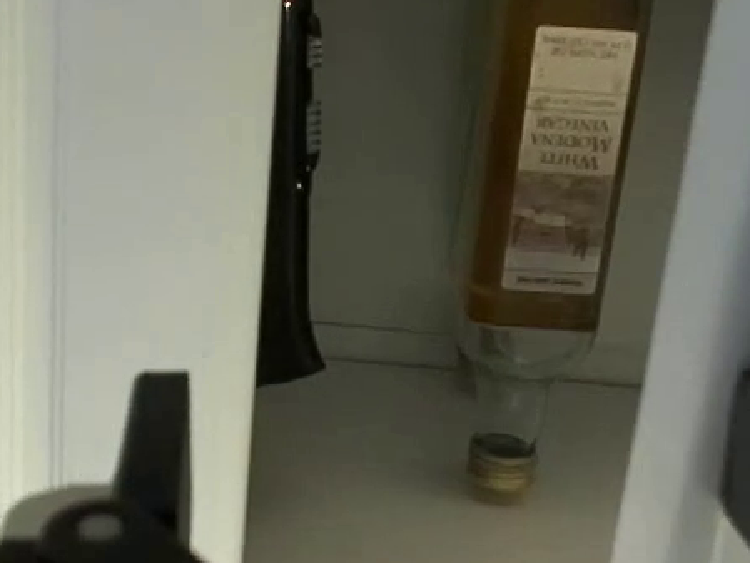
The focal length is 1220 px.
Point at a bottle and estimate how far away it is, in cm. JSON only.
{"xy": [558, 102], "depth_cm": 48.6}
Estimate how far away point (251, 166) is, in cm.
38.6
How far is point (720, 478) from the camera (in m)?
0.166
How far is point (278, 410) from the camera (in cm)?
63.4
